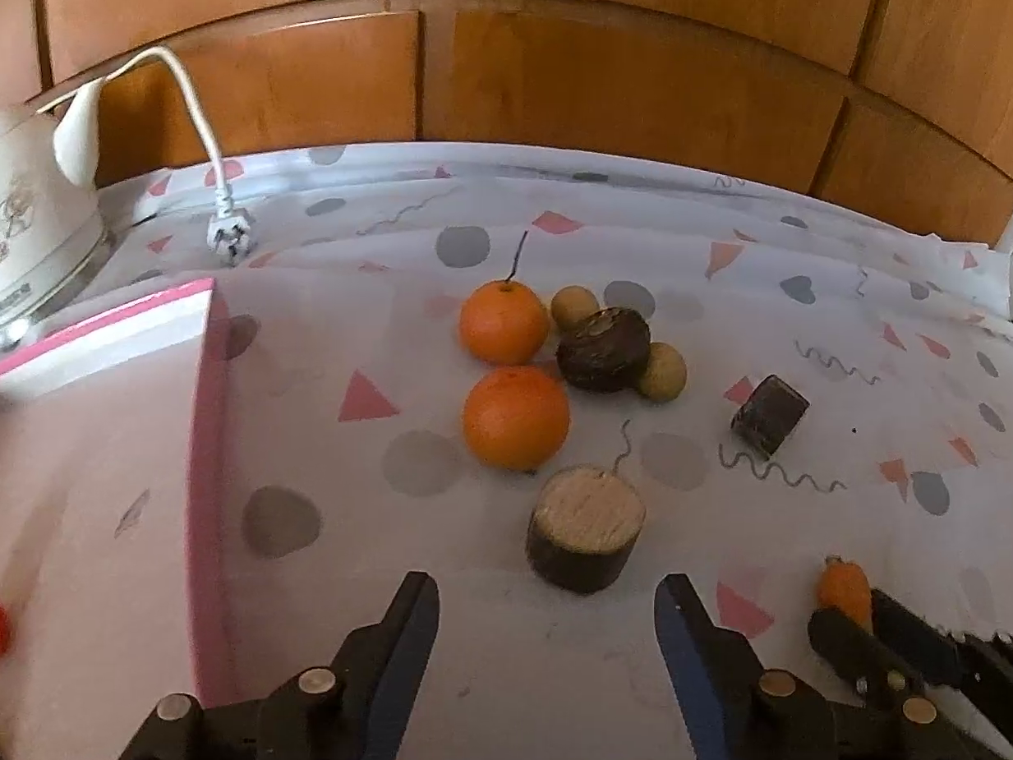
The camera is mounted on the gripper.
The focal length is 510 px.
With the wrist camera held in place, toward which side should the brown fruit at (660, 383) be moved to centre it horizontally in the image?
Left
Work out the camera-relative left/right, up/down and forward/back move that takes the brown fruit at (660, 383) to the spot where the dark round fruit at (605, 353) is. In centimetres, please.
Left: 2.6 centimetres / up: 1.1 centimetres / back: 1.0 centimetres
is a 8 centimetres opening between the fingers wide enough for the dark round fruit at (605, 353)?
Yep
